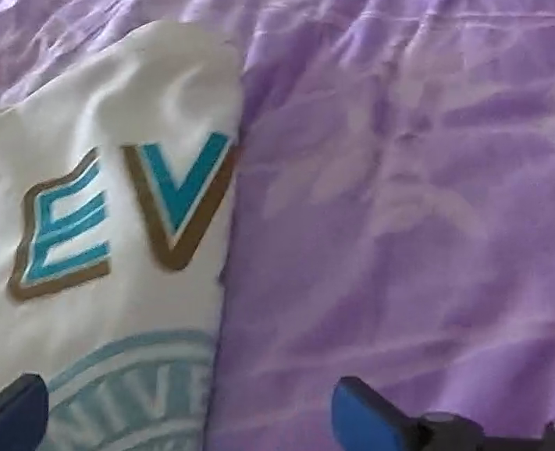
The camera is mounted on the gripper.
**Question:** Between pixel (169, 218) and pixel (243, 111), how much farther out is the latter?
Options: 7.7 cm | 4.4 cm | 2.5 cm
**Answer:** 7.7 cm

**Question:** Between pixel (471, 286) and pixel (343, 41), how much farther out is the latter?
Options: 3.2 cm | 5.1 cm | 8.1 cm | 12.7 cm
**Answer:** 12.7 cm

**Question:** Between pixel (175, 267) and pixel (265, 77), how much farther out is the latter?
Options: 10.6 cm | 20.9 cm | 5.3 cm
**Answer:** 10.6 cm

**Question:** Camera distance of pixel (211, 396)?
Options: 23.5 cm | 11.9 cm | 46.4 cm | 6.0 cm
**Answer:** 23.5 cm

